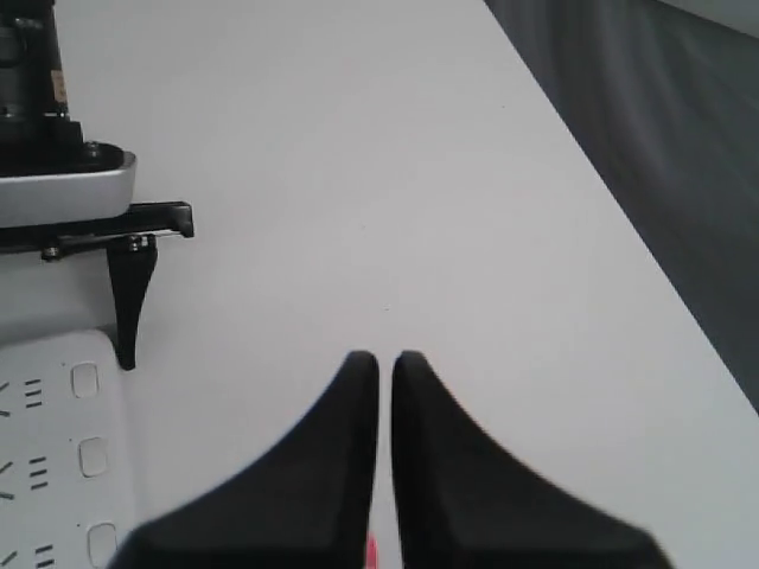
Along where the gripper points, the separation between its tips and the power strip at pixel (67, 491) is 13.0 cm.
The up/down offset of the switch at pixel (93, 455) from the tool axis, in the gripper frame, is 12.2 cm down.
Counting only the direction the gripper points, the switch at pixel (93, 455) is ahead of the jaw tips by 14.4 cm.
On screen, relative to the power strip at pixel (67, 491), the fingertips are higher.
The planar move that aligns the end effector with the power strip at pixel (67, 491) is 15.1 cm left and 13.1 cm down.
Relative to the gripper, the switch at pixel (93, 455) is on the left.
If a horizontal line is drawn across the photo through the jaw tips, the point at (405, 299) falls above it.
